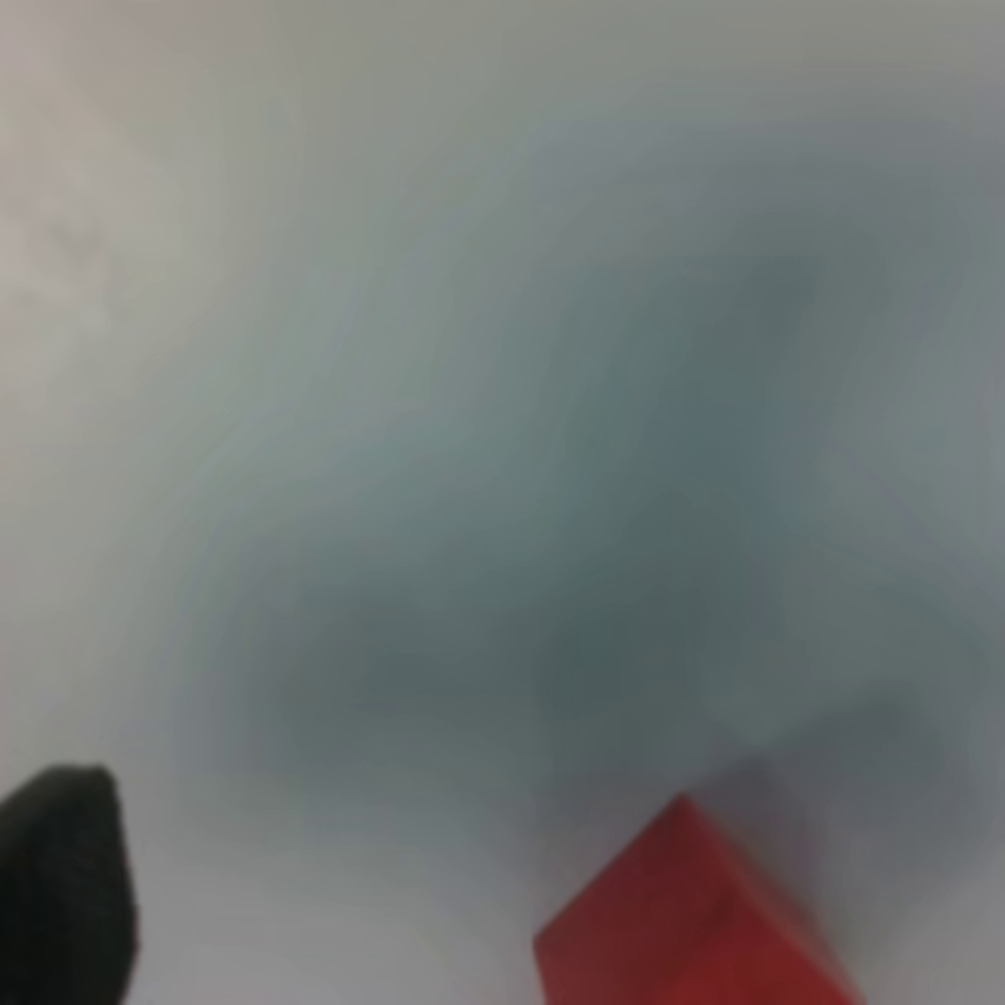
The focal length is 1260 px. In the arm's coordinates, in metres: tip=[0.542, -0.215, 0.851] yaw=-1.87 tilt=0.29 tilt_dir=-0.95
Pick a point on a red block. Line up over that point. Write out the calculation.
Red block: pixel (698, 922)
Spot straight below the gripper: (447, 595)
Offset right in the picture ≈ 0.034 m
Offset up in the picture ≈ -0.046 m
Picture right, in the arm's axes = (cos(yaw), sin(yaw)) = (cos(-1.87), sin(-1.87)) = (-0.295, -0.956)
Picture up, in the arm's axes = (-sin(yaw), cos(yaw)) = (0.956, -0.295)
Move = offset right * picture right + offset up * picture up = 0.034 * (-0.295, -0.956) + (-0.046) * (0.956, -0.295) = (-0.054, -0.019) m
Target = tip + move = (0.542, -0.215) + (-0.054, -0.019) = (0.488, -0.234) m
Length of the move = sqrt((-0.054)^2 + (-0.019)^2) = 0.057 m
Already lined up (within 0.02 m)? 0.057 >= 0.02, so no
